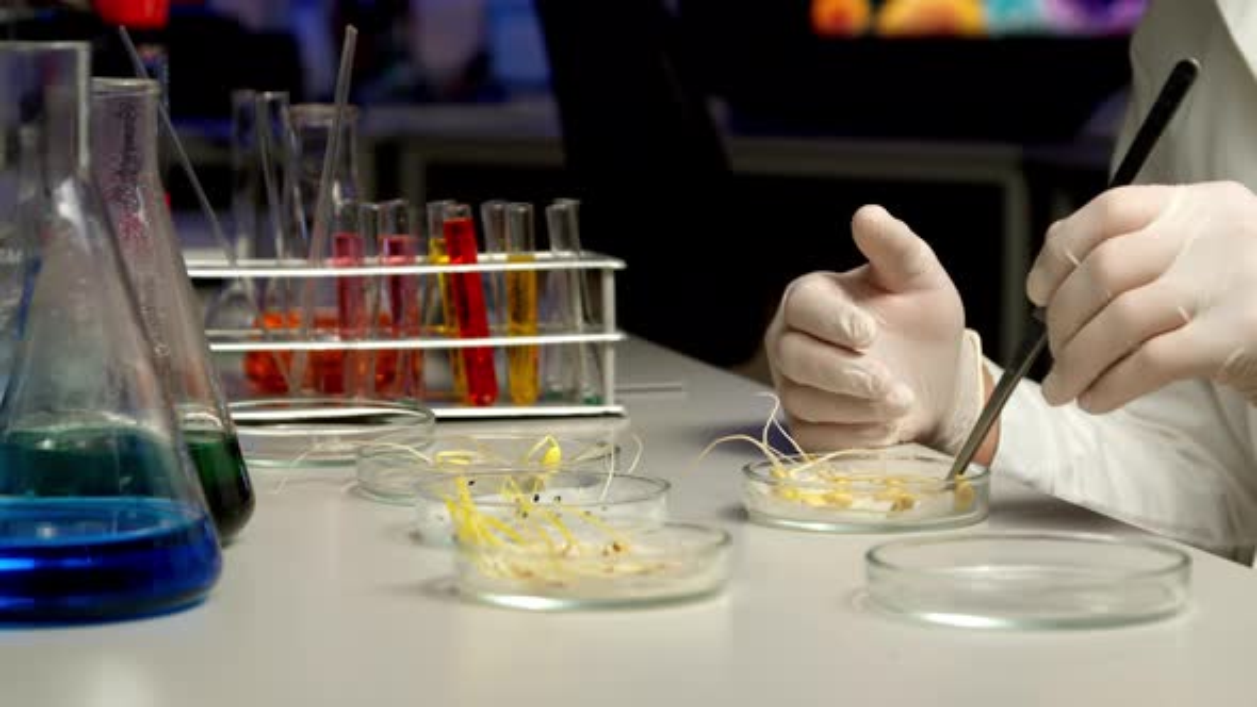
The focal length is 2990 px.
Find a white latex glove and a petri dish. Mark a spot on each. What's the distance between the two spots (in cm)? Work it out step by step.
White latex glove: at (876, 348), depth: about 133.0 cm
Petri dish: at (1027, 580), depth: about 98.6 cm
Offset in the image plane: about 8.0 cm
Depth offset = 133.0 - 98.6 = 34.4 cm
Total distance = sqrt(offset in the image plane^2 + depth offset^2) = sqrt(8.0^2 + 34.4^2) = 35.3 cm
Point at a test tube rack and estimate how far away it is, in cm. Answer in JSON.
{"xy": [433, 337], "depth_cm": 135.0}
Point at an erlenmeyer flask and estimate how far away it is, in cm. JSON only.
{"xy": [165, 288], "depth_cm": 106.0}
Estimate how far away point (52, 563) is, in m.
0.953
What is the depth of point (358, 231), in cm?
137.6
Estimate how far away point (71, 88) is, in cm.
94.4
